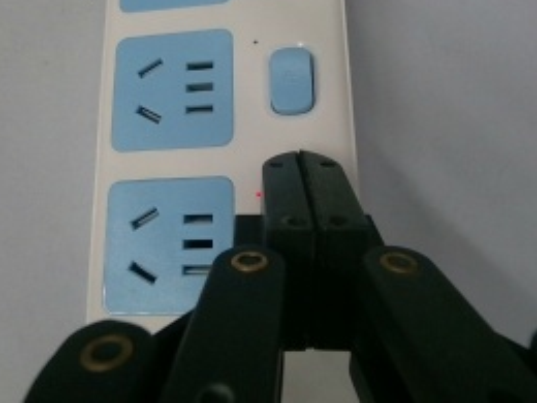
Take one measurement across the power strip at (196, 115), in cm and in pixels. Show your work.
True size: about 6.8 cm
Opposite edges: (102, 109), (351, 126)
Size in the image = sqrt((351 - 102)^2 + (126 - 109)^2) = 250 px
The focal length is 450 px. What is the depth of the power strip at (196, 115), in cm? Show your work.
Distance from the camera = focal length * true size / size in the image = 450 * 6.8 / 250 = 12.2 cm
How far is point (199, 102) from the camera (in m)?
0.121
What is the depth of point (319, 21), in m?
0.122
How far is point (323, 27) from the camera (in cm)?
12.1
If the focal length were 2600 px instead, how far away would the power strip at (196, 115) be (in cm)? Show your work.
Distance from the camera = focal length * true size / size in the image = 2600 * 6.8 / 250 = 70.7 cm
